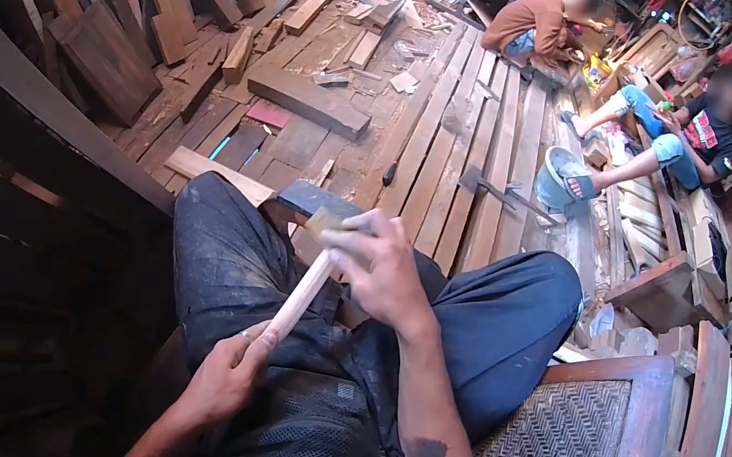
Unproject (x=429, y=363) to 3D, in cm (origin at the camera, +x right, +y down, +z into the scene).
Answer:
(6.9, 14.4, 34.5)

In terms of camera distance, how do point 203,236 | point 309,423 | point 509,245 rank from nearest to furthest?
1. point 309,423
2. point 203,236
3. point 509,245

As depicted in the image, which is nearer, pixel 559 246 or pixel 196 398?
pixel 196 398

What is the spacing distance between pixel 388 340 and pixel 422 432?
0.439 ft

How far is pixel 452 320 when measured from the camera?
0.428 metres

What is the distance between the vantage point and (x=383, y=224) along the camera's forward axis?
0.403 meters

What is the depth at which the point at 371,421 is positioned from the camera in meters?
0.376

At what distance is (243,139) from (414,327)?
47.77 inches

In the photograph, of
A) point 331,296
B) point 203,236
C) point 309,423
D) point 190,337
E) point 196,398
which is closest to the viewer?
point 196,398

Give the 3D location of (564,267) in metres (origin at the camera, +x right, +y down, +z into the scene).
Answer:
(0.281, 0.050, 0.423)

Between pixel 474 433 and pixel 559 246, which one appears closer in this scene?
pixel 474 433

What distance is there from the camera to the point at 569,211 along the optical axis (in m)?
1.561

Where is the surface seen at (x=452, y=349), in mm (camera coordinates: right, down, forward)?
(112, 154, 411)

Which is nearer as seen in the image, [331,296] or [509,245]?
[331,296]

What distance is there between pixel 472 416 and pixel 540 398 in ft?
0.315

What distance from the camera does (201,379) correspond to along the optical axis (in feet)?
0.956

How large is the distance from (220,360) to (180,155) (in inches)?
45.66

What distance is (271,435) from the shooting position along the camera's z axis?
0.298 meters

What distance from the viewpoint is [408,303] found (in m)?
0.352

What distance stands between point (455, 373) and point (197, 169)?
1.144 m

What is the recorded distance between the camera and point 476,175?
1.303 meters

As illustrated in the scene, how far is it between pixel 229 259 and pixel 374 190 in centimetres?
73.3

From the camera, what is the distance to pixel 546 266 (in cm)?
42.2
